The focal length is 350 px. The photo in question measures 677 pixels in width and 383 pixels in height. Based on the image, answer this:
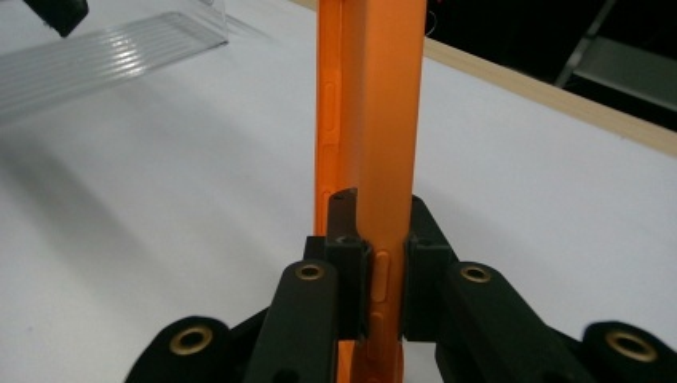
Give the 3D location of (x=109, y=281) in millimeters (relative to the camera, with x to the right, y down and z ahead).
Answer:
(-113, 45, 170)

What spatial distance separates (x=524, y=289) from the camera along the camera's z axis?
18.5 cm

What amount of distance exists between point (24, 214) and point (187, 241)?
3.70 inches

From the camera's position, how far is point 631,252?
207 millimetres

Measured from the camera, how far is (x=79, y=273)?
17.2 cm

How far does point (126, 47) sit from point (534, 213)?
14.59 inches

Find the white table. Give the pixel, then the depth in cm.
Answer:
[144,240], 18.7 cm

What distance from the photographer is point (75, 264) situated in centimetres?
17.5

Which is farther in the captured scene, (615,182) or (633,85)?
(633,85)

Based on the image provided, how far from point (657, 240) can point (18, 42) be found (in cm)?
52.0

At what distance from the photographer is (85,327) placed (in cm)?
15.5

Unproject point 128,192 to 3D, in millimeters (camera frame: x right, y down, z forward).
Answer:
(-127, 1, 209)

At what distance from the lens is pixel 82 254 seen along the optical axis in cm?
17.9

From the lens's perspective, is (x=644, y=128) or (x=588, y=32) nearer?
(x=644, y=128)

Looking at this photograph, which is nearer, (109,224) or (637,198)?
(109,224)

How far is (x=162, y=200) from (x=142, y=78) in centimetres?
14.5

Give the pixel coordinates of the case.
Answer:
(371, 120)

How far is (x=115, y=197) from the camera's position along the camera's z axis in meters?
0.206

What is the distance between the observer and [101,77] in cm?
28.6
